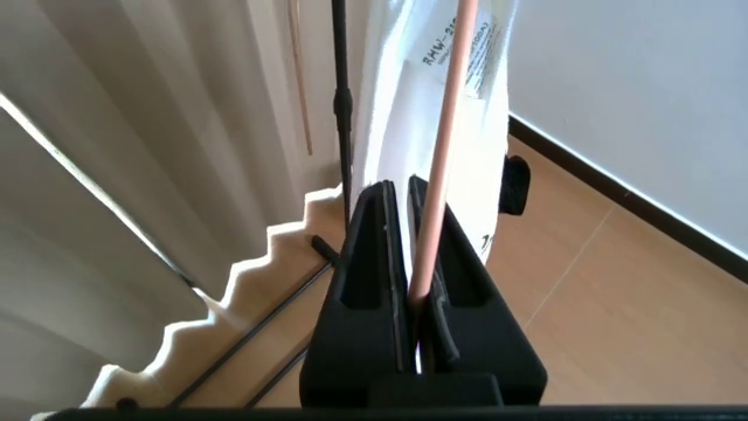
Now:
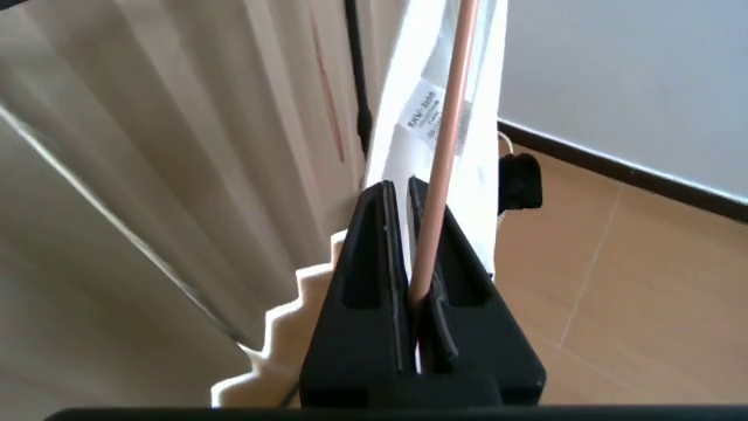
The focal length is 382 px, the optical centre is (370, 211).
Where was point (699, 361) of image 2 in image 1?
[636, 390]
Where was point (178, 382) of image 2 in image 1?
[128, 319]
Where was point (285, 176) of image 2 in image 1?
[264, 135]
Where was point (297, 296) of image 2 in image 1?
[266, 252]
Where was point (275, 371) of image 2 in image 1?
[230, 321]
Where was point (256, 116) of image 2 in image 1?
[237, 70]
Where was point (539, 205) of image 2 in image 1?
[521, 211]
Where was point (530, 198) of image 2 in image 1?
[512, 203]
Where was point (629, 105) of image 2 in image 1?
[639, 124]
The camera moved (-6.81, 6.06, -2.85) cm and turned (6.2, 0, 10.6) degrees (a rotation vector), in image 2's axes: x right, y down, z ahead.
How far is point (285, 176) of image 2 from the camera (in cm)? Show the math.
Same point in image 1: (264, 135)
Lens distortion: small
With the camera's turn undone = (264, 135) rotated by (-6.2, 0, -10.6) degrees = (257, 197)
Shift in x = 257 - 285 = -28 px
Pixels from centre = 257 - 370 = -113 px
Depth = (focal length * move right - pixels from centre * move ahead) / shift = (382 * (-6.81) - (-113) * (-2.85)) / (-28) = (-2601.42 - 322.05) / (-28) = -2923.47 / (-28) = 104.4 cm
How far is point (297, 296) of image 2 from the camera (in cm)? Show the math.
Same point in image 1: (266, 252)
Lens distortion: small
With the camera's turn undone = (266, 252) rotated by (-6.2, 0, -10.6) degrees = (277, 313)
Shift in x = 277 - 297 = -20 px
Pixels from centre = 277 - 370 = -93 px
Depth = (focal length * move right - pixels from centre * move ahead) / shift = (382 * (-6.81) - (-93) * (-2.85)) / (-20) = (-2601.42 - 265.05) / (-20) = -2866.47 / (-20) = 143.3 cm
